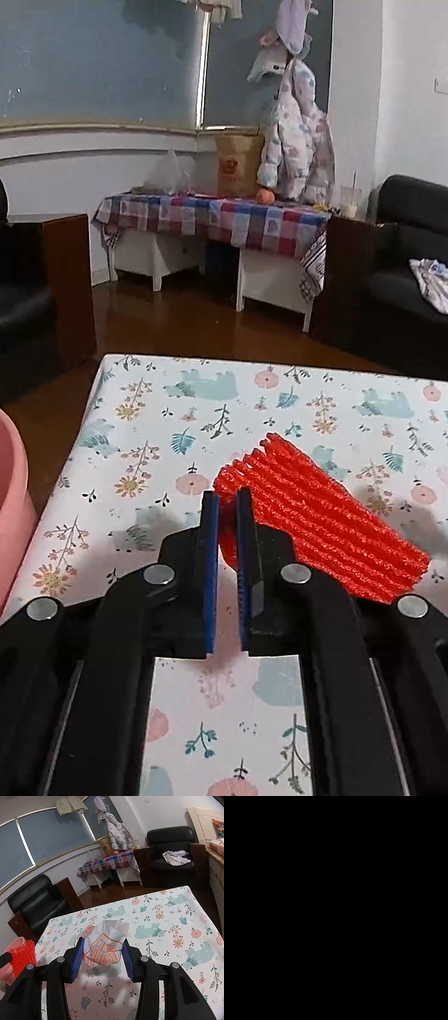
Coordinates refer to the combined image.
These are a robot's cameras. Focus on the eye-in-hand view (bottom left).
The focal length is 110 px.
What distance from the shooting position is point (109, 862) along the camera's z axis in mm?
1548

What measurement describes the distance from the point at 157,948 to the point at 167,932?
42 millimetres

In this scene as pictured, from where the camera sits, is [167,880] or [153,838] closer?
[167,880]

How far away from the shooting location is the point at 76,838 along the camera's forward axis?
1878 millimetres

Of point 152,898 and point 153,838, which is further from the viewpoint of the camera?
point 153,838

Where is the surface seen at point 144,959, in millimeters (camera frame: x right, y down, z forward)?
(26, 40, 74)

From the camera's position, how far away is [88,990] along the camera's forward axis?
134mm

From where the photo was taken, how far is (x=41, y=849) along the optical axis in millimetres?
1375

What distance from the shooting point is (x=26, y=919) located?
104.0 centimetres

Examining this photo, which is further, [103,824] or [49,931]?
[103,824]

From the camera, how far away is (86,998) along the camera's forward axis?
0.397ft

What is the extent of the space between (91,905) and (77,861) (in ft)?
3.69

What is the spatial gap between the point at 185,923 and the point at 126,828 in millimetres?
1851

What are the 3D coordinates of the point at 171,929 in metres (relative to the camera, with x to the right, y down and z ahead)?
(0.121, 0.041, 0.185)

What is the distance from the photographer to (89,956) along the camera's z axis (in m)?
0.10

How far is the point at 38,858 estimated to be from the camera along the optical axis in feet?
4.55

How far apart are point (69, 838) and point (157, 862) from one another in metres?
1.82

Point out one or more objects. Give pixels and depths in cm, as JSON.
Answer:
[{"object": "crumpled wrapper", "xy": [104, 948], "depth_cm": 10.2}]
